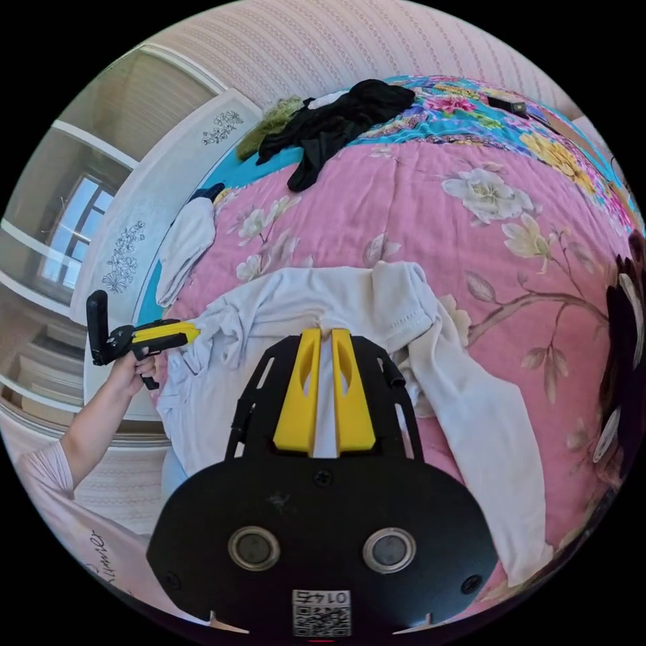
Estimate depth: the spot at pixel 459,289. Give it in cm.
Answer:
16.2 centimeters.
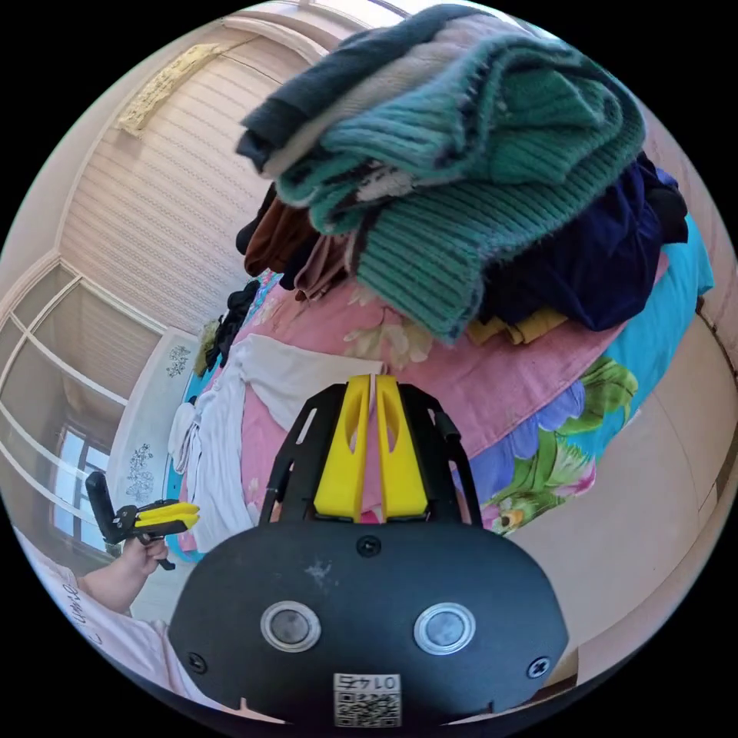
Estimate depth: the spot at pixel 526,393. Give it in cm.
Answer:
13.8 centimeters.
